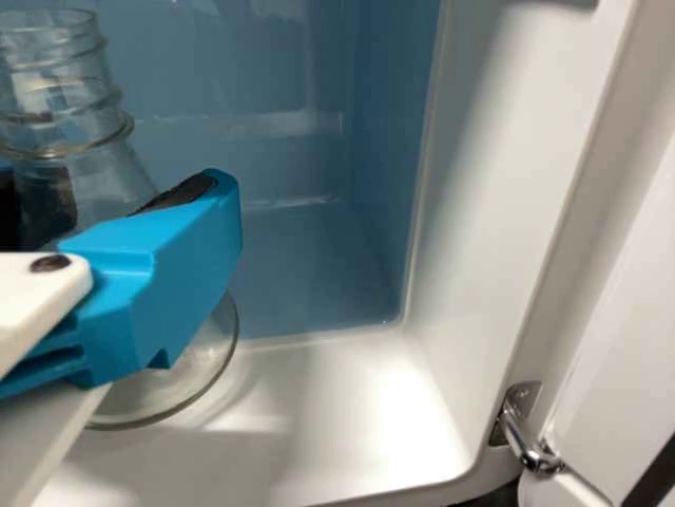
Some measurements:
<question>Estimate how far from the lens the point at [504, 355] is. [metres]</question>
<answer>0.144 m.</answer>
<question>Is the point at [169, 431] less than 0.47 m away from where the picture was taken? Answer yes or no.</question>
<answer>Yes.</answer>
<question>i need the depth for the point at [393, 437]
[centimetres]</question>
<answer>19.0 cm.</answer>
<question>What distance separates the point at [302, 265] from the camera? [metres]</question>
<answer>0.281 m.</answer>
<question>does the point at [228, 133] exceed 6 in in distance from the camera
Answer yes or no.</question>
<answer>Yes.</answer>
